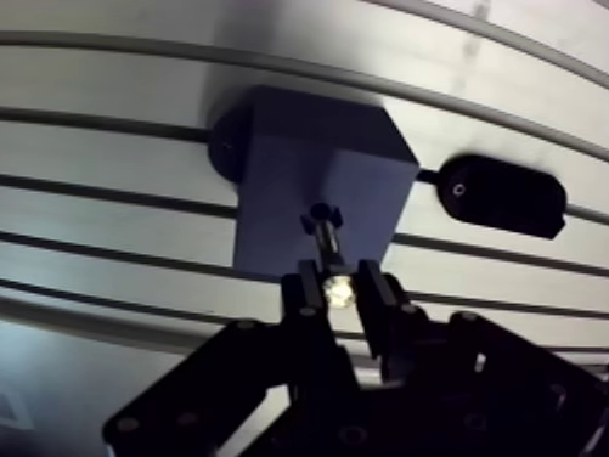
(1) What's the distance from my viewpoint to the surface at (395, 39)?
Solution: Roughly 0.24 m.
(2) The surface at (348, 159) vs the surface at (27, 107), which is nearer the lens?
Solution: The surface at (348, 159) is closer.
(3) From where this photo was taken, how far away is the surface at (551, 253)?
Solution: It's about 0.34 m away.
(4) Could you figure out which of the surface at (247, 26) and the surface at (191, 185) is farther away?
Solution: Probably the surface at (191, 185).
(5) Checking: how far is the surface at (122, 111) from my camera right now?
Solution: It's 0.25 m away.
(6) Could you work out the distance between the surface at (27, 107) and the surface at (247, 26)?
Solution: Straight line: 0.14 m.
